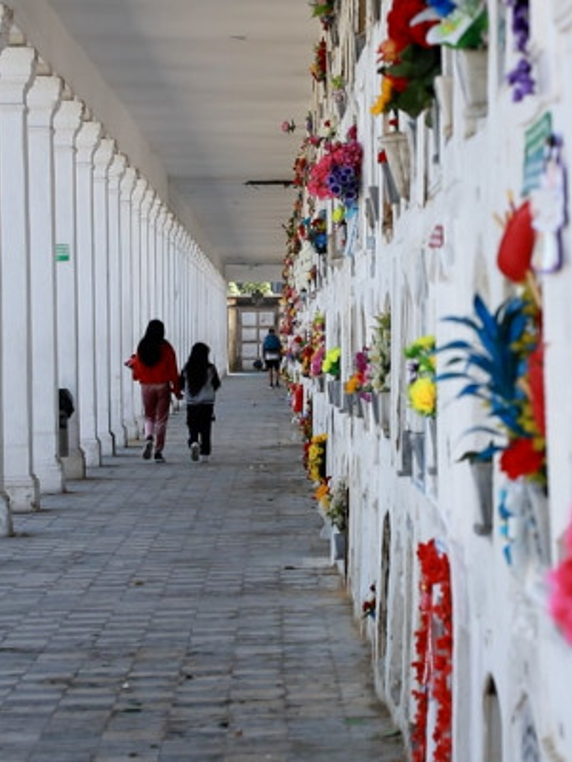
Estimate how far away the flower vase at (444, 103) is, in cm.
856.6
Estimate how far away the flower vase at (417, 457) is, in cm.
1033.6
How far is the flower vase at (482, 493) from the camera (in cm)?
703.1
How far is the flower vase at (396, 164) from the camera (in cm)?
1158.6
